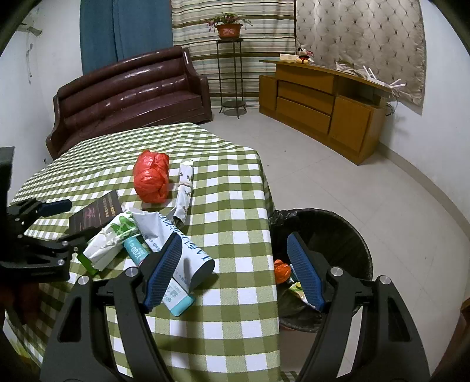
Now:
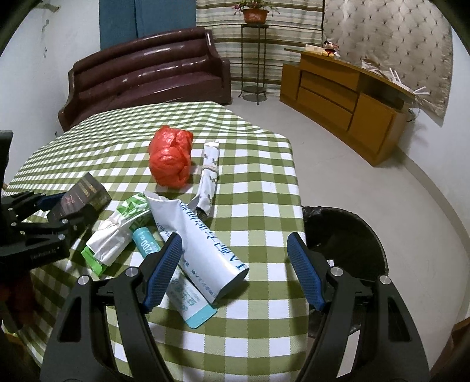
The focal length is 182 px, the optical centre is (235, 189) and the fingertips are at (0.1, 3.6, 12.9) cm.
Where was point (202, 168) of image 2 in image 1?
[178, 185]
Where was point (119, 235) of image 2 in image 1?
[111, 245]
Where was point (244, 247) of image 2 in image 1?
[215, 246]
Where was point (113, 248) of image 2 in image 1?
[105, 255]
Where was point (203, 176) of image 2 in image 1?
[179, 191]
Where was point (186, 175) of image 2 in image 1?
[165, 192]
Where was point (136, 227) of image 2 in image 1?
[126, 237]
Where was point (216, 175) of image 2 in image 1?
[190, 189]
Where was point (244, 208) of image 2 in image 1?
[215, 214]
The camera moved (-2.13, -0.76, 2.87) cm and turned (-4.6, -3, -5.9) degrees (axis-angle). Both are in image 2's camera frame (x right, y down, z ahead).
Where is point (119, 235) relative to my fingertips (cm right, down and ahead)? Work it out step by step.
Match in image 1: (111, 245)
Lens distortion: large, but it has little effect on this depth
Corrected for the turn = (111, 245) rotated by (4.6, 3, 5.9) degrees = (122, 216)
Parallax in y = 216 - 235 = -19 px
Pixels from centre = 216 - 189 = 27 px
Depth = (focal length * move down - pixels from centre * move ahead) / parallax = (182 * (-0.76) - 27 * 2.87) / (-19) = (-138.32 - 77.49) / (-19) = -215.81 / (-19) = 11.4 cm
Right of the camera: about -8.8 cm
Down from the camera: about 3.5 cm
Offset = (right, down, depth) - fingertips = (-8.8, 3.5, 11.4) - (0.1, 3.6, 12.9) = (-8.9, -0.1, -1.5) cm
Would closing now pinch that exact spot? no
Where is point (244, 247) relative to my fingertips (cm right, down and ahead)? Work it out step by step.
Match in image 1: (215, 246)
Lens distortion: small
Corrected for the turn = (215, 246) rotated by (4.6, 3, 5.9) degrees = (220, 228)
Parallax in x = 220 - 244 = -24 px
Pixels from centre = 220 - 235 = -15 px
Depth = (focal length * move right - pixels from centre * move ahead) / parallax = (182 * (-2.13) - (-15) * 2.87) / (-24) = (-387.66 - (-43.05)) / (-24) = -344.61 / (-24) = 14.4 cm
Right of the camera: about 0.8 cm
Down from the camera: about 4.8 cm
Offset = (right, down, depth) - fingertips = (0.8, 4.8, 14.4) - (0.1, 3.6, 12.9) = (0.7, 1.2, 1.5) cm
Would closing now pinch that exact spot? maybe
